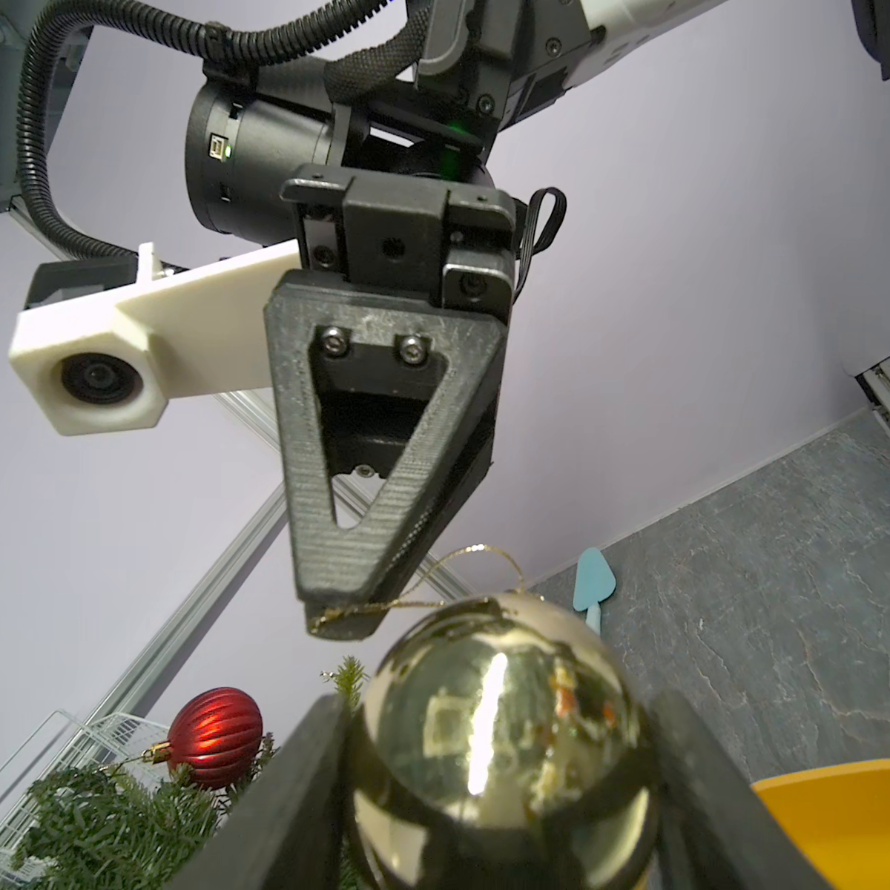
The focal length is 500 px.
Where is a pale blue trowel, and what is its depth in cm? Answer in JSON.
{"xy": [593, 572], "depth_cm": 70.4}
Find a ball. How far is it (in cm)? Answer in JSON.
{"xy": [504, 780], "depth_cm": 6.8}
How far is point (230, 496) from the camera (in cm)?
77.1
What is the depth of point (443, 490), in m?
0.125
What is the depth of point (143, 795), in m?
0.305
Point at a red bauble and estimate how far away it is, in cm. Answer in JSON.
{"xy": [217, 727], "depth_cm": 32.2}
